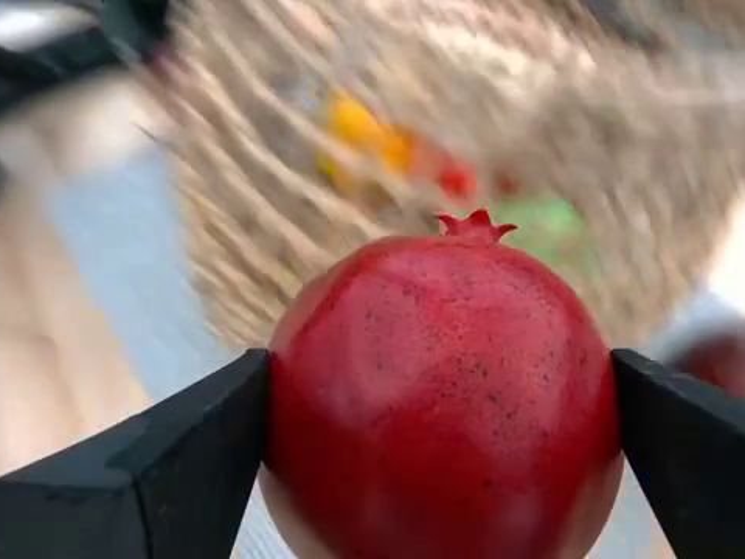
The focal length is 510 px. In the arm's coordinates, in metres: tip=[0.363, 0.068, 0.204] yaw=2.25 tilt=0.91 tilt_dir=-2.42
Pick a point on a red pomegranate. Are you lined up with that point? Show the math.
Red pomegranate: at (443, 395)
Going straight down, the gripper lands at: (447, 369)
Error right in the image ≈ -0.002 m
Error up in the image ≈ -0.014 m
Image right, in the arm's axes = (cos(yaw), sin(yaw)) = (cos(2.25), sin(2.25)) = (-0.628, 0.778)
Image up, in the arm's axes = (-sin(yaw), cos(yaw)) = (-0.778, -0.628)
Move = error right · image right + error up · image up = -0.002 · (-0.628, 0.778) + (-0.014) · (-0.778, -0.628) = (0.012, 0.007) m
New position = tip + move = (0.363, 0.068) + (0.012, 0.007) = (0.375, 0.075) m
Distance to move = √(0.012² + 0.007²) = 0.014 m
Lined up (within 0.02 m)? 0.014 < 0.02, so yes
